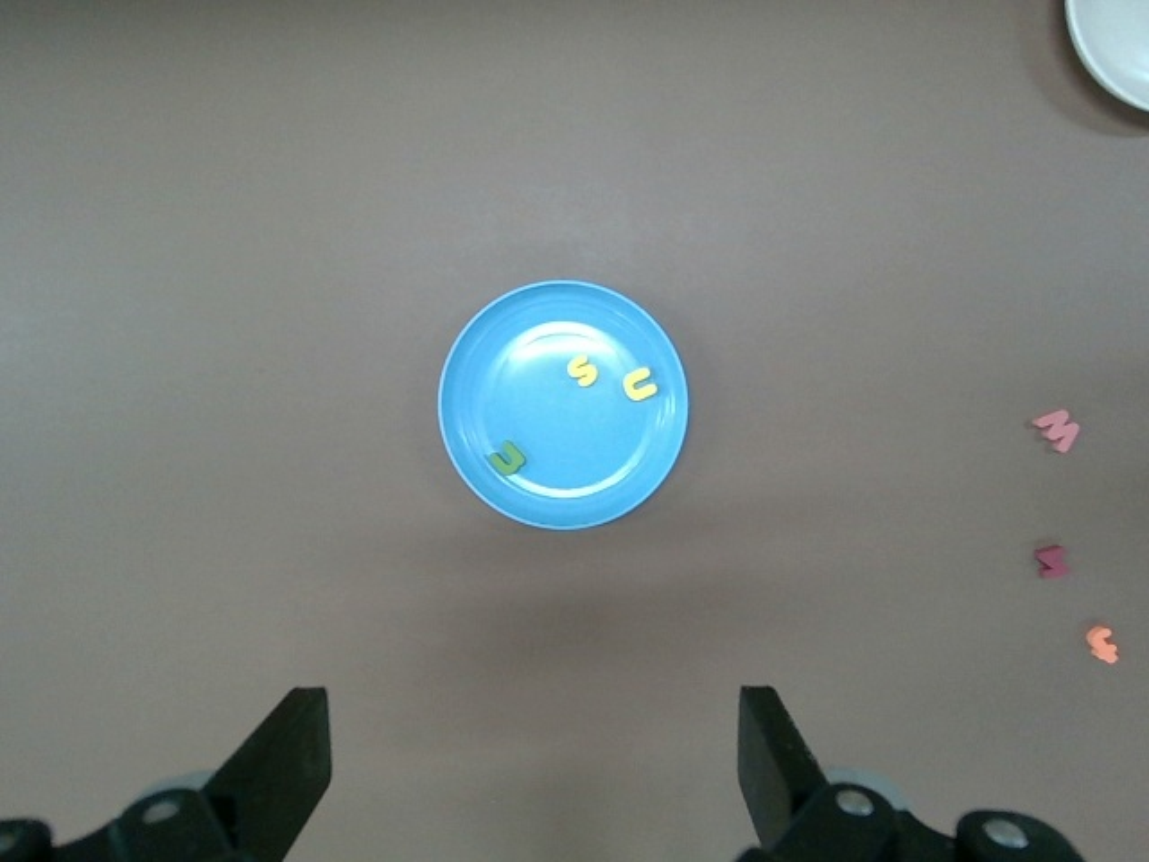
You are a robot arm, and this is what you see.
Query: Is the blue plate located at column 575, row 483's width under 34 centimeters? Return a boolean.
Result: true
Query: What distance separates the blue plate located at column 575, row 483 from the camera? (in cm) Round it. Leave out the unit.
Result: 58
